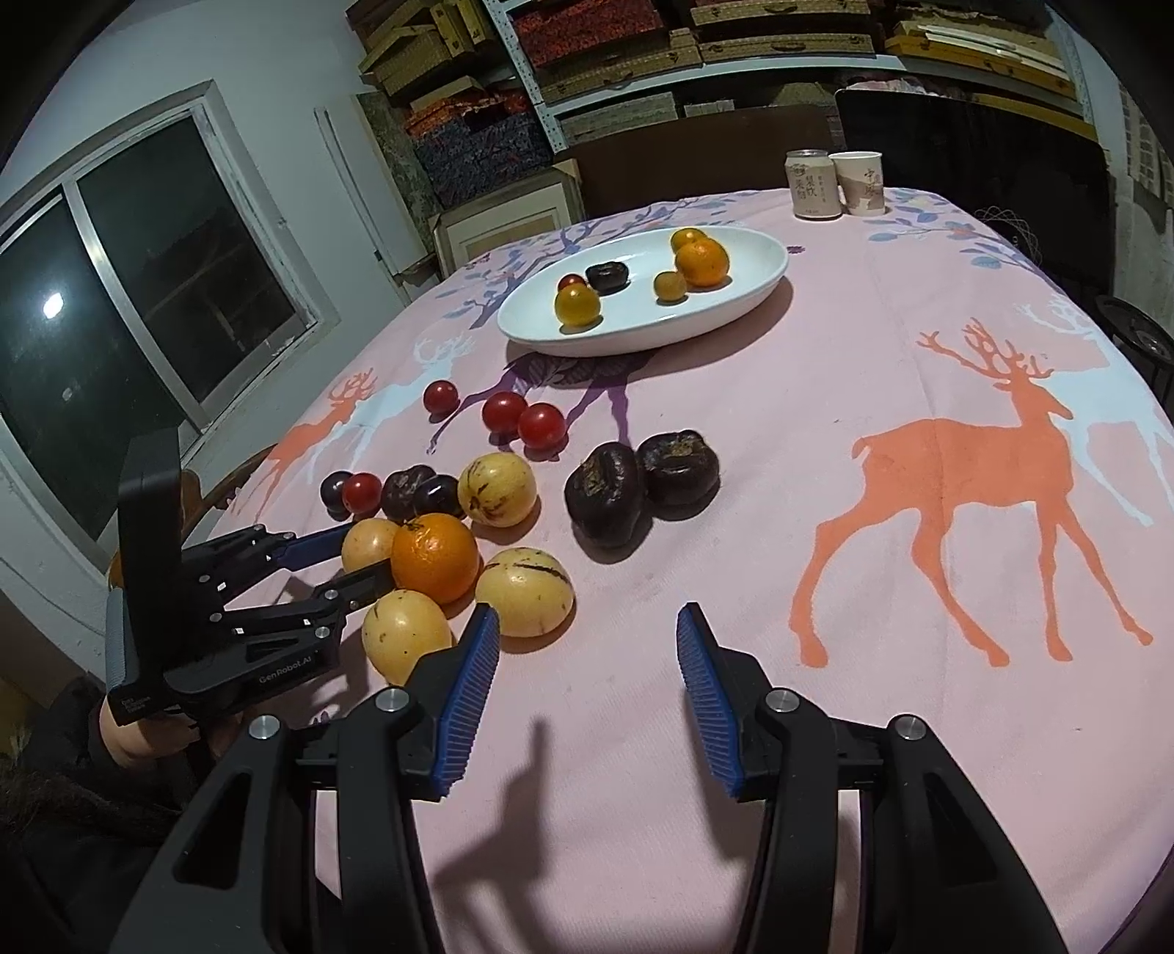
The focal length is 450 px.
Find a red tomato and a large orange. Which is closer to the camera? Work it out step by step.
Red tomato: at (540, 425), depth ≈ 26.1 cm
Large orange: at (703, 260), depth ≈ 32.4 cm
Compare the depths: 26.1 < 32.4
Answer: red tomato
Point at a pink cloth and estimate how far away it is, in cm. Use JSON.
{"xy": [588, 829], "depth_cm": 12.0}
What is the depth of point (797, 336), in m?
0.270
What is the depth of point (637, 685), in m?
0.154
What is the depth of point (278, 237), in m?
1.053
